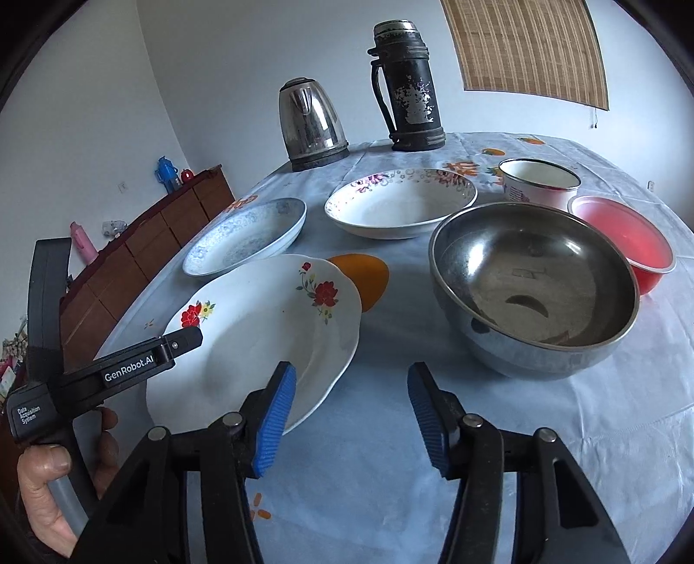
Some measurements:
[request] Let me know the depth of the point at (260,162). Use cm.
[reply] Approximately 201.6 centimetres.
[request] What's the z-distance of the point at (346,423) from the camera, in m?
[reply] Its depth is about 0.139 metres.
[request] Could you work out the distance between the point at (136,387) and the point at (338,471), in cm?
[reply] Around 22.5 centimetres.
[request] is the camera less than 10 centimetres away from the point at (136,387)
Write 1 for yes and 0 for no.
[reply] 0
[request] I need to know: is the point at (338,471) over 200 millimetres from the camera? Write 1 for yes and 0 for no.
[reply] 0
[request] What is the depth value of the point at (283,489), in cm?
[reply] About 11.5 centimetres from the camera.
